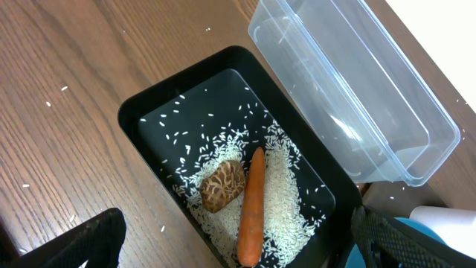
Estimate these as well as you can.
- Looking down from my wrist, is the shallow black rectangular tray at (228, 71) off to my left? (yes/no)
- Yes
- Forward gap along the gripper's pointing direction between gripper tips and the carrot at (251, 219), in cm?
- 12.9 cm
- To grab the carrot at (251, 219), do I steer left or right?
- Right
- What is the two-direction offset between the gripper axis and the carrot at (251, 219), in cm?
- Right: 1.4 cm, down: 13.2 cm
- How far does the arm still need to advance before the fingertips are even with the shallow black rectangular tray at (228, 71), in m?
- 0.280 m
